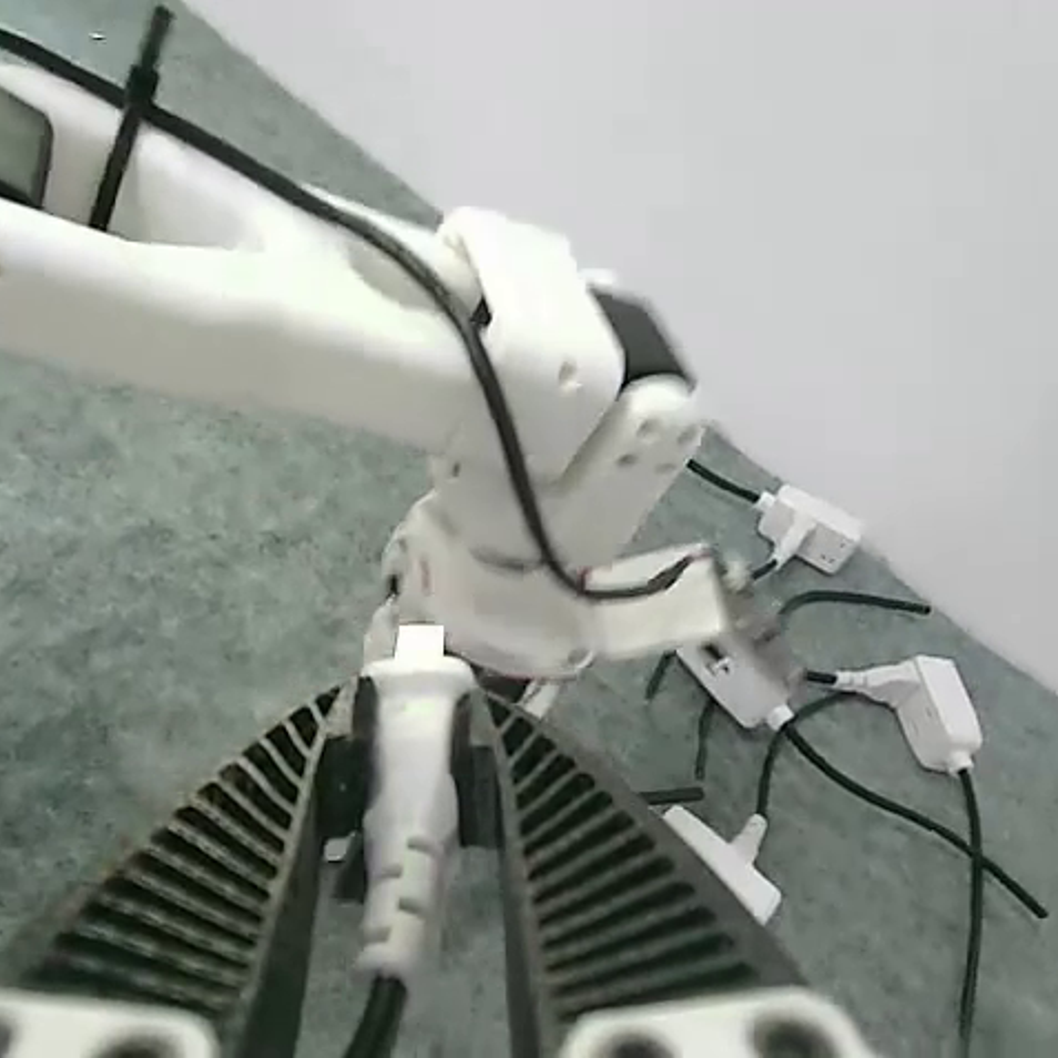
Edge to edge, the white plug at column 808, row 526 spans 0.052 m.
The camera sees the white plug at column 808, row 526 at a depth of 0.548 m.
